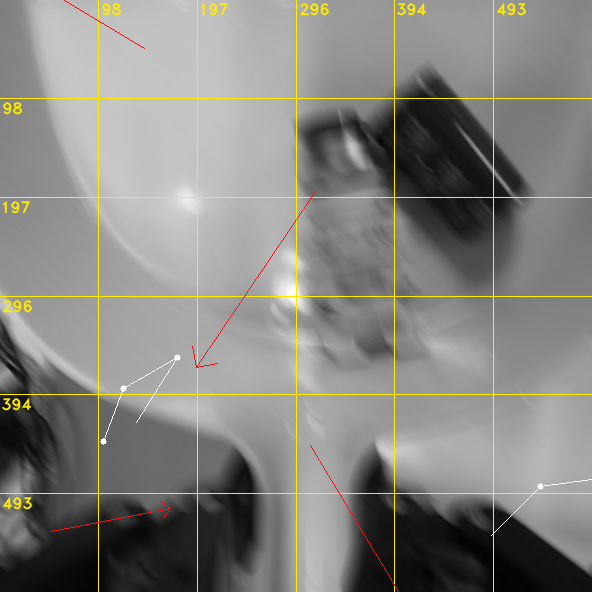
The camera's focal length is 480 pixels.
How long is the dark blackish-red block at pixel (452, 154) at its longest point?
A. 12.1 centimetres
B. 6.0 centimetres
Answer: B
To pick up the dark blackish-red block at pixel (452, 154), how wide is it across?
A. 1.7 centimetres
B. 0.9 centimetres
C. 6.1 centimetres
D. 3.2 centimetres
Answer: D
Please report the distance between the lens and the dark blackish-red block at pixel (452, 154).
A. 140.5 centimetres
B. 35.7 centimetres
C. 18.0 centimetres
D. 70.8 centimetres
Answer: C
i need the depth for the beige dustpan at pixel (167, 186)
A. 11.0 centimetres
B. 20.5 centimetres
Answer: B
